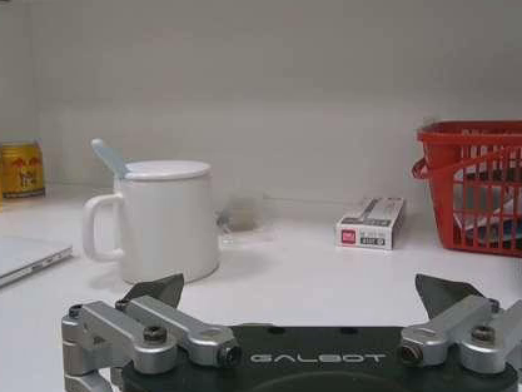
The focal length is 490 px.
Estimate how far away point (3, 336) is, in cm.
33.2
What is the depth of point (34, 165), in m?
0.767
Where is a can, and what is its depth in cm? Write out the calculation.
Position in the image: (21, 170)
Endpoints: (18, 143), (22, 197)
Span in the image = √((22 - 18)² + (197 - 143)²) = 54 px
True span ≈ 8.4 cm
Distance from the camera = focal length · true span / span in the image = 490 · 8.4 / 54 = 76.2 cm
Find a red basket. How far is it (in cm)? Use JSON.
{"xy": [483, 137], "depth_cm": 43.2}
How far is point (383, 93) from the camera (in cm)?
64.6
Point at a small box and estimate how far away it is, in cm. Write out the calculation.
Position in the image: (371, 222)
Endpoints: (340, 220), (396, 224)
Span in the image = √((396 - 340)² + (224 - 220)²) = 56 px
True span ≈ 5.8 cm
Distance from the camera = focal length · true span / span in the image = 490 · 5.8 / 56 = 50.8 cm
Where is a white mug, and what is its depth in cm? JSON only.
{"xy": [160, 217], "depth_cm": 40.2}
